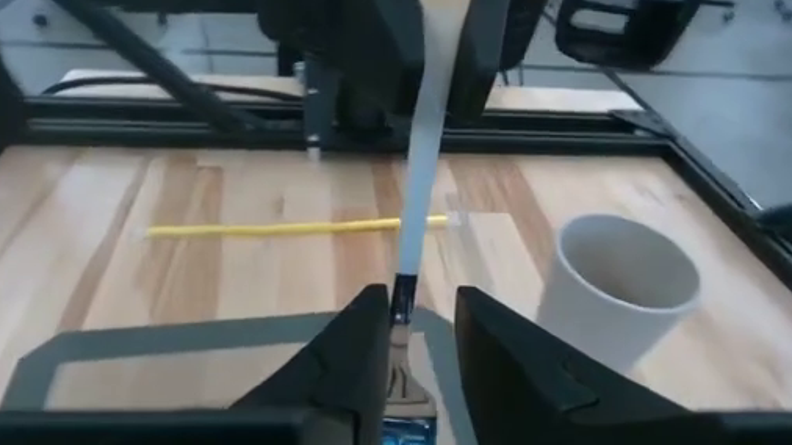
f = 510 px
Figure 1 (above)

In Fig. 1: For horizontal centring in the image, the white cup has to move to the left.
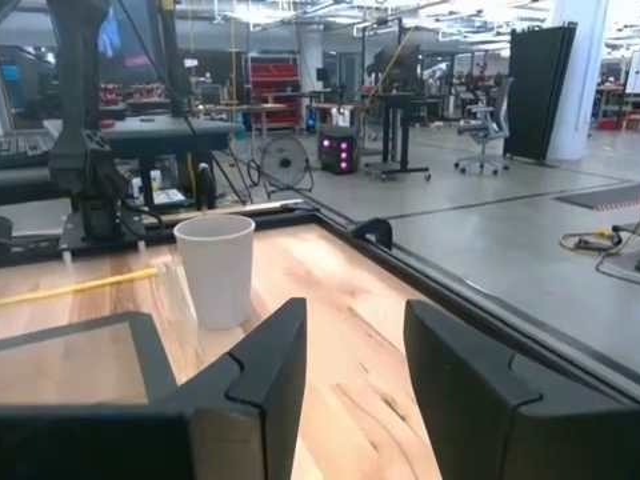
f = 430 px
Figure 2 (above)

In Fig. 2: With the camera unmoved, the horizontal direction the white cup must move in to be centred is right.
